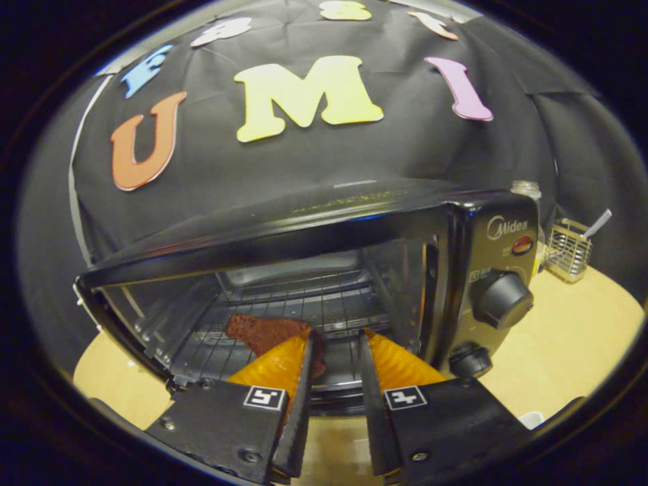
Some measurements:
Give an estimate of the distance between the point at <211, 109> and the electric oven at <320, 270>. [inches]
21.0

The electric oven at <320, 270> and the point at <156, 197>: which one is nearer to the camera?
electric oven at <320, 270>

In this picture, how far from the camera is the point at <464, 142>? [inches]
16.9

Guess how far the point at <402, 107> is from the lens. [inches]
16.3

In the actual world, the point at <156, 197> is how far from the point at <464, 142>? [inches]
32.1

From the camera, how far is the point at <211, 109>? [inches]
15.6

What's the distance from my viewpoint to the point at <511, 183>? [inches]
17.8

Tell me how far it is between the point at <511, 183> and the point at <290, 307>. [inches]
28.4

